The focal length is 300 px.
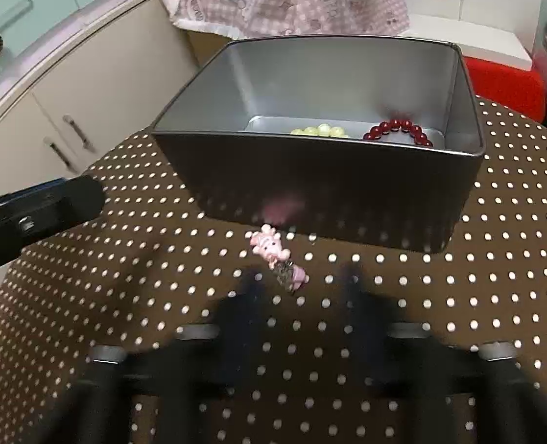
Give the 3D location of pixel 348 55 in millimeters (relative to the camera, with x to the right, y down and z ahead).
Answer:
(43, -98, 155)

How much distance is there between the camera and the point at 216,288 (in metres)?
0.16

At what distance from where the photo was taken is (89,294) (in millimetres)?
173

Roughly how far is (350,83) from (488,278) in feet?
0.46

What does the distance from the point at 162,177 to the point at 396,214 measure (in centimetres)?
16.9

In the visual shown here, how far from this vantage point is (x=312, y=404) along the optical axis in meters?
0.11

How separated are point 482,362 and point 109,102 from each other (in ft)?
2.77

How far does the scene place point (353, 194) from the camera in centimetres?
11.9

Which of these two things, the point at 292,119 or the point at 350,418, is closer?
the point at 350,418

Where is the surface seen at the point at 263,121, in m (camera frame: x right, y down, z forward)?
(-0.008, -0.075, 0.219)

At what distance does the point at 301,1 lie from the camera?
1.675ft

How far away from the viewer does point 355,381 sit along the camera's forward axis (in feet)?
0.38

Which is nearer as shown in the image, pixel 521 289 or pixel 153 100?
pixel 521 289

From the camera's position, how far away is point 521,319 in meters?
0.10

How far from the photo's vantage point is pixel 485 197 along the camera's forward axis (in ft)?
0.47

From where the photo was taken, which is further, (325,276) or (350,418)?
(325,276)

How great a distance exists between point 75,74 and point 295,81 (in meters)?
0.66
